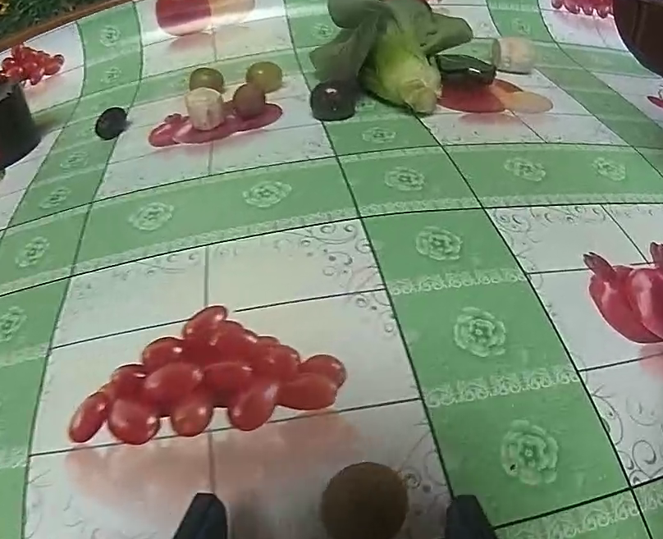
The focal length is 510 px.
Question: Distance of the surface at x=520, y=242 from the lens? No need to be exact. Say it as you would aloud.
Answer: two hundred twelve millimetres

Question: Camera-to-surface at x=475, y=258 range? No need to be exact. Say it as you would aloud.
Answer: two hundred four millimetres

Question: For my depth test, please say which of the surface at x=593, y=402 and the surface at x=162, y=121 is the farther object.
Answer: the surface at x=162, y=121

